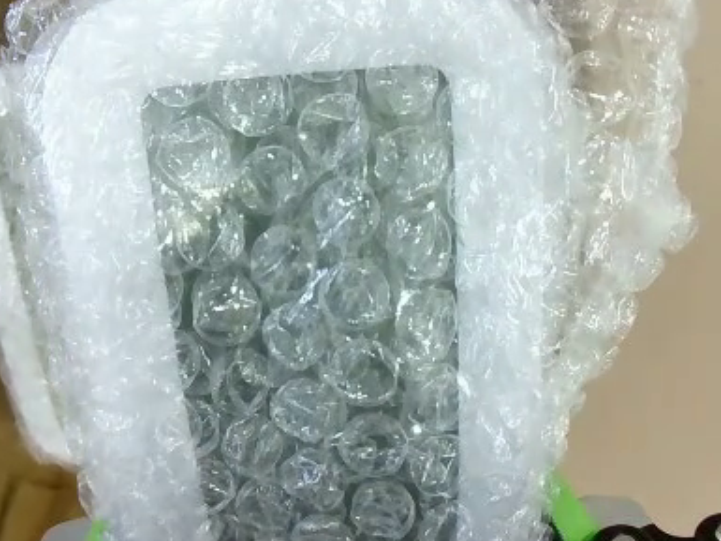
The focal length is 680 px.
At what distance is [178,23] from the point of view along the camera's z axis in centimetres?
7.6

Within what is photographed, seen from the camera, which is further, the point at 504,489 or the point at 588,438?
the point at 588,438

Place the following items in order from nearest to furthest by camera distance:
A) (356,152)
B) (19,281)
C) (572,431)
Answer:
(356,152) < (19,281) < (572,431)

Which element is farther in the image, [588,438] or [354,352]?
[588,438]

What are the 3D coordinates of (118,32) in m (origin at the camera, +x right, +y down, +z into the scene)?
(-0.029, -0.029, 0.076)

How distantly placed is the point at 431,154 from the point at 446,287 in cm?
1.8

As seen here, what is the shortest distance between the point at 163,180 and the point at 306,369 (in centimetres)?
3.1

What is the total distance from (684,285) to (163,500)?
0.218 metres

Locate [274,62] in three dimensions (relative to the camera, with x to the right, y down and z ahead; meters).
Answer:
(-0.010, -0.025, 0.079)

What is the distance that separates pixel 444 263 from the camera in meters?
0.088

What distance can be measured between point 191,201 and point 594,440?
24.0cm

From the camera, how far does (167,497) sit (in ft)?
0.305

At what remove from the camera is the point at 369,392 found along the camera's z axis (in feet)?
0.302

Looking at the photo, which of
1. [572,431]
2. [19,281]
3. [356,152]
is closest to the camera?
[356,152]

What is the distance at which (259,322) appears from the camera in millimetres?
87

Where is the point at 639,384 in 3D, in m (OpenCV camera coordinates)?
(0.115, 0.047, 0.262)

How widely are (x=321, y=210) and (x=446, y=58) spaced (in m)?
0.025

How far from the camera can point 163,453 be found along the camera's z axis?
3.58 inches

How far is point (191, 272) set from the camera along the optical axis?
0.277 feet

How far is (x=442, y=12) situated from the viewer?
79 millimetres

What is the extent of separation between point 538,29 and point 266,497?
7.5cm

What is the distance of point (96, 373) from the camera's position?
86 mm
